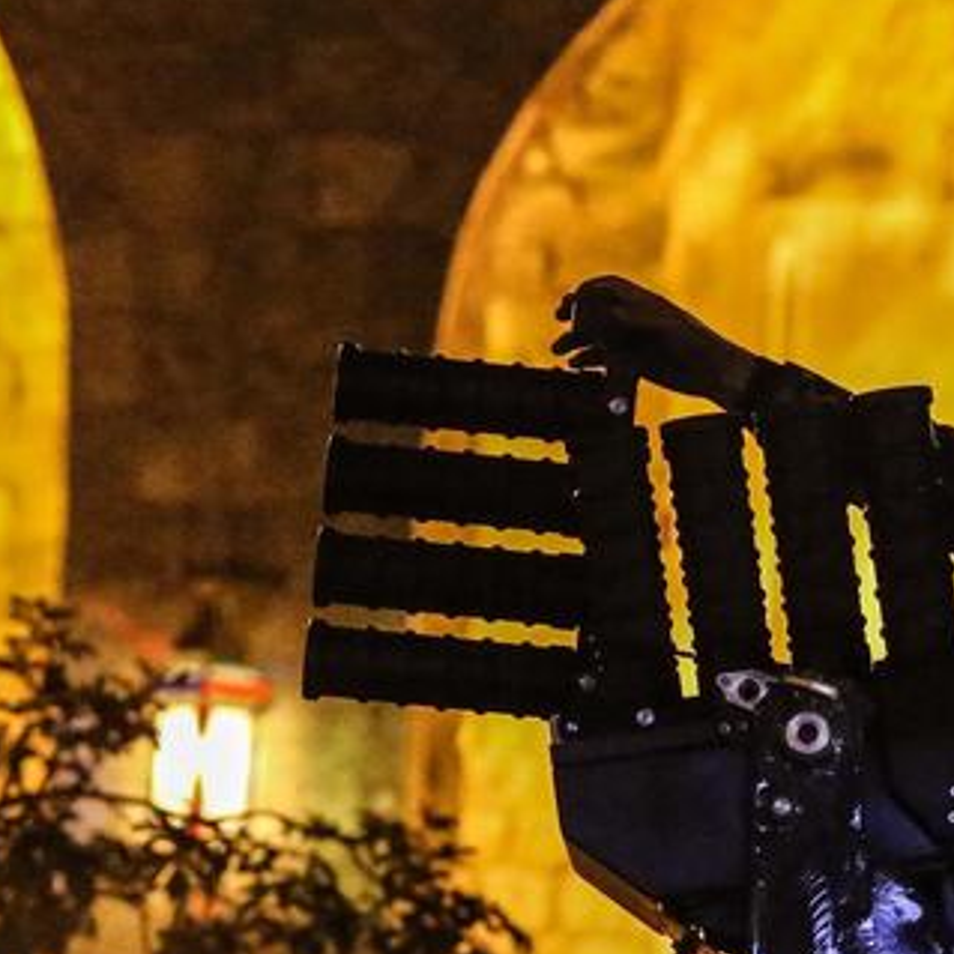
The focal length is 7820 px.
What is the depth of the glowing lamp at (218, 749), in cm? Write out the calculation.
Edges: (208, 658), (209, 820)
Real span ~ 34.9 cm
Span in the image = sqrt((209 - 208)**2 + (820 - 658)**2) = 162 px
Depth = focal length * real span / span in the image = 7820 * 34.9 / 162 = 1684.7 cm
